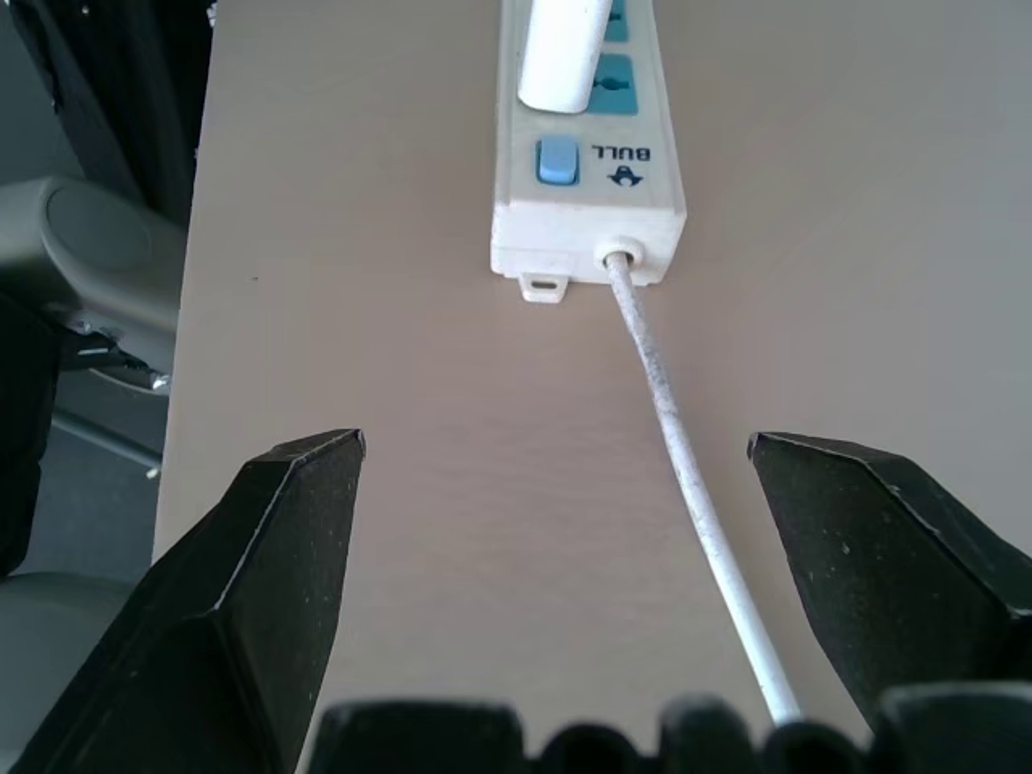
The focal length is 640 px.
<question>In the real world, how wide is the blue switch at 557,149? No need to be exact. Reply in plain English.</question>
<answer>The blue switch at 557,149 measures 13 millimeters across.</answer>
<question>Looking at this photo, what's the depth of the power strip at 589,189? No need to be exact. Reply in plain English.</question>
<answer>The depth at the power strip at 589,189 is 203 millimeters.</answer>
<question>Let me know the depth of the blue switch at 557,149. No need to be exact. Reply in plain English.</question>
<answer>Measured from the camera, the blue switch at 557,149 is 205 millimeters away.</answer>
